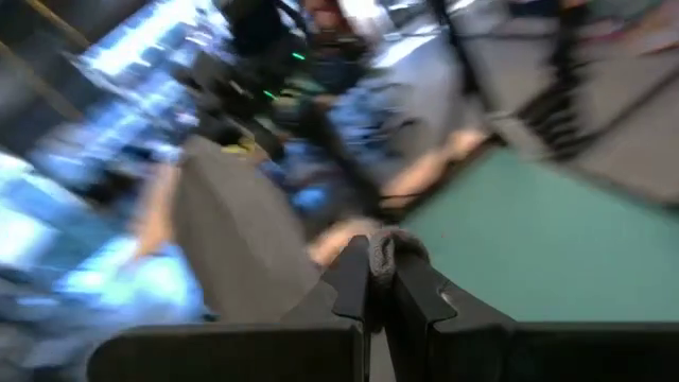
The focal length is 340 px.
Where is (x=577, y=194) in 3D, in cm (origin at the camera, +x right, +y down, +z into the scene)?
(48.8, 0.2, 70.6)

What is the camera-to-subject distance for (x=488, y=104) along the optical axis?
0.905 m

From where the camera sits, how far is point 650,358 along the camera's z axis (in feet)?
0.118

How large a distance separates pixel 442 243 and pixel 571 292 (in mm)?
288

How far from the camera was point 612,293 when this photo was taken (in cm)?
55.0

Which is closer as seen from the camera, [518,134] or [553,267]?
[553,267]

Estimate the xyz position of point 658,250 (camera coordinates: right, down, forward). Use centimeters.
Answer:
(51.4, 9.3, 55.3)

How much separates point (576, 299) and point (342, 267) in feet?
2.134

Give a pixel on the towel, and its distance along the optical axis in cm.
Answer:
(384, 252), 9.1 cm

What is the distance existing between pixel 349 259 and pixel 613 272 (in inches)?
26.44

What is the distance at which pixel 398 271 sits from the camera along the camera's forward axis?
0.265 feet

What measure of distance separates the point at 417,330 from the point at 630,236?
72.1cm

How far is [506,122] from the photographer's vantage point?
89.5 cm

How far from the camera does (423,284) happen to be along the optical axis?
7.3cm

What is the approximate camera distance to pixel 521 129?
867 mm

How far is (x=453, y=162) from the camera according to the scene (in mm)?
979

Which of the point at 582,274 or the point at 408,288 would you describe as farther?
the point at 582,274

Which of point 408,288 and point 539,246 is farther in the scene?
point 539,246
